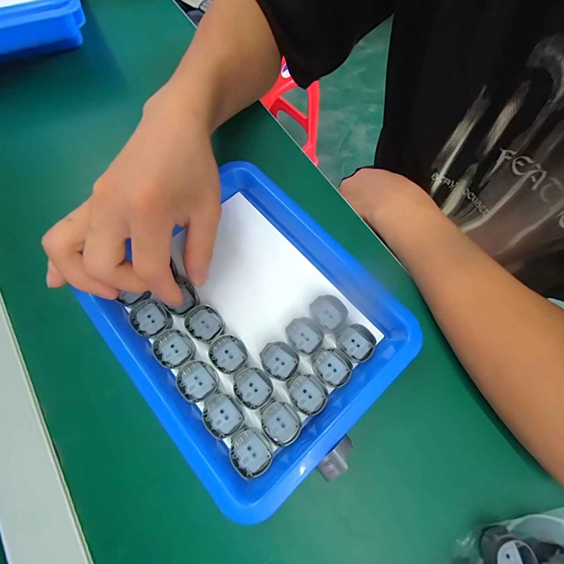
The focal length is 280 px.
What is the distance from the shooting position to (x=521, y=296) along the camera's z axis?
0.596ft

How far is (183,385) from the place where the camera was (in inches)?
7.68

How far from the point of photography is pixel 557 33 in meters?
0.148

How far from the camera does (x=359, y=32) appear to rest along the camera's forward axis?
0.877ft

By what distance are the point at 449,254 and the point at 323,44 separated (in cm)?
23.5

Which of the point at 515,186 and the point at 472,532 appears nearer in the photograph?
the point at 472,532

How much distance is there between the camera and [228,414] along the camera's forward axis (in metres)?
0.190

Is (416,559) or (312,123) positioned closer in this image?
(416,559)

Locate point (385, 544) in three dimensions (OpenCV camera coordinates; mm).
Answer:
(65, 165, 175)

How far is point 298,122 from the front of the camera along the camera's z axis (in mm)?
1221

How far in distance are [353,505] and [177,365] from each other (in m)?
0.152

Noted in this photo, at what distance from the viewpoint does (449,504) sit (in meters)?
0.185

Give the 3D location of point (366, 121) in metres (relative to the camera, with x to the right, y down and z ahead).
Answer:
(0.398, -0.757, 1.309)

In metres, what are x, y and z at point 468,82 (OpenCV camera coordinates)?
(0.210, -0.224, 0.312)

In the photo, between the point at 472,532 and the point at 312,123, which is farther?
the point at 312,123

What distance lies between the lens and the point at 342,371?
0.203 metres

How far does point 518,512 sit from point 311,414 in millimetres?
150

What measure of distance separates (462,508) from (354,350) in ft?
0.397

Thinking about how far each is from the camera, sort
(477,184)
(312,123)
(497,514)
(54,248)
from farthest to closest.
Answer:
(312,123), (477,184), (497,514), (54,248)

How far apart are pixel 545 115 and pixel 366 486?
0.872 ft

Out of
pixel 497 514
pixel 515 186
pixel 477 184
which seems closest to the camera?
pixel 497 514

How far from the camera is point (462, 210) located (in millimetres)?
253

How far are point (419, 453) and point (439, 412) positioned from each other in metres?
0.032
